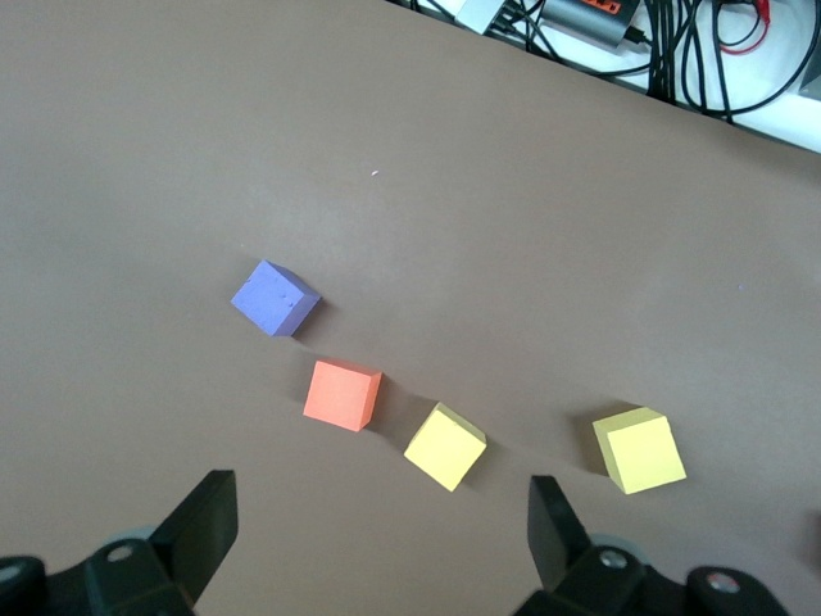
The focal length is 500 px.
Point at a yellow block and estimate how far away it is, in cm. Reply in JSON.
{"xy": [449, 443], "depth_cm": 50.4}
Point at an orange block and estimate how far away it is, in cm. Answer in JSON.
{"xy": [340, 401], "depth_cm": 51.8}
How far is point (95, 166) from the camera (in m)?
0.619
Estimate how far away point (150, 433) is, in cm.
60.3
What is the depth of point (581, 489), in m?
0.546
